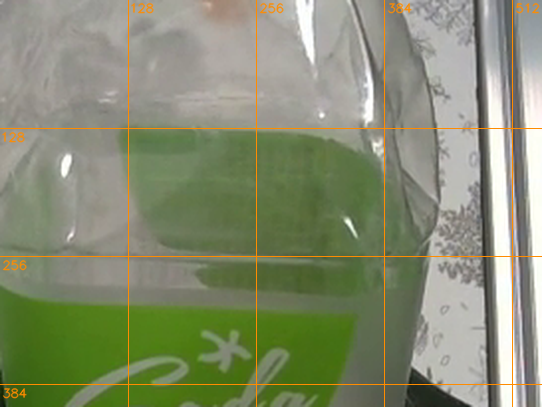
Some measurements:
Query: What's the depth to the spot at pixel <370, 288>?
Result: approx. 83 millimetres
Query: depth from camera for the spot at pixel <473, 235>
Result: approx. 403 millimetres
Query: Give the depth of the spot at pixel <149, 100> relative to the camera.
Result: approx. 78 millimetres
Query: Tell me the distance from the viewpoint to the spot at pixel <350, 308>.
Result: approx. 81 millimetres
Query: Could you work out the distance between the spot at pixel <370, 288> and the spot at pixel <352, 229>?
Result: approx. 7 millimetres
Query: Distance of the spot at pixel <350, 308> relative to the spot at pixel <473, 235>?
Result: approx. 335 millimetres
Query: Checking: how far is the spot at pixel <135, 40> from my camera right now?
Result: approx. 80 millimetres
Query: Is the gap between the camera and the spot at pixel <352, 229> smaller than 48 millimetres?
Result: no
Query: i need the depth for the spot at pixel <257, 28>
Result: approx. 80 millimetres
